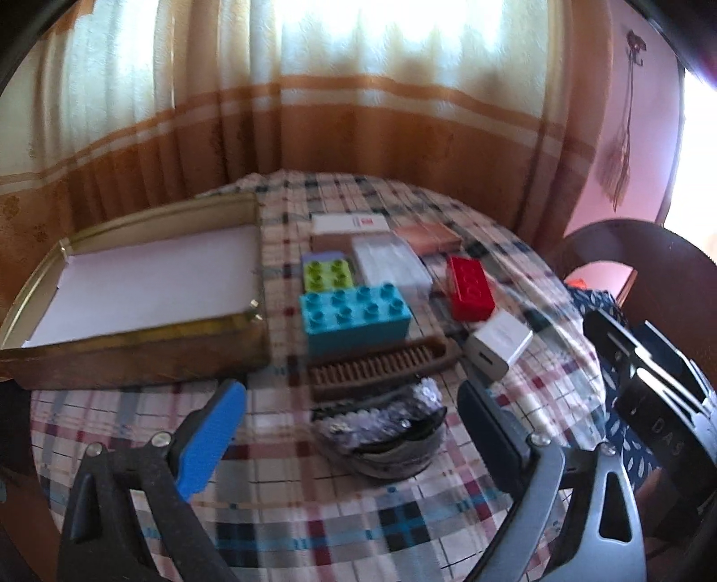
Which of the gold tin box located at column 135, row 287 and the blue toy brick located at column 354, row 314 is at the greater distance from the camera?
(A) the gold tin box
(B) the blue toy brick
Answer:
A
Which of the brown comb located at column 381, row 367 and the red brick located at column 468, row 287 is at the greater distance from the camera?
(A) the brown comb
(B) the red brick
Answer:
B
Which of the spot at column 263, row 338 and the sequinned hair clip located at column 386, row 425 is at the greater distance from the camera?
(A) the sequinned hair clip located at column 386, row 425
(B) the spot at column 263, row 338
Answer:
B
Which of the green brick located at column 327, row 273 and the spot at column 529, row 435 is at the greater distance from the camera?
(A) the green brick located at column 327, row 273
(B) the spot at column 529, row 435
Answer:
A
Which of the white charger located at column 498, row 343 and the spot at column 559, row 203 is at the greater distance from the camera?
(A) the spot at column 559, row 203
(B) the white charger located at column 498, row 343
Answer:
A
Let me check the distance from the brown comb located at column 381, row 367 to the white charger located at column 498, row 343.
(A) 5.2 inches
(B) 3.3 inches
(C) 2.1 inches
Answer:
B
